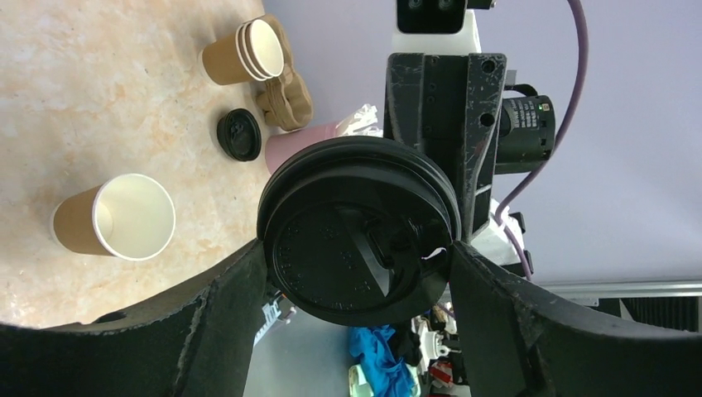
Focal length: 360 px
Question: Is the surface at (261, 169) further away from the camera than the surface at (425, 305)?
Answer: yes

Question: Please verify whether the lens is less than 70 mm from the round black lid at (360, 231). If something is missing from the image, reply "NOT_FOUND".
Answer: no

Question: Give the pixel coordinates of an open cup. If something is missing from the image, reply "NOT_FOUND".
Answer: (124, 217)

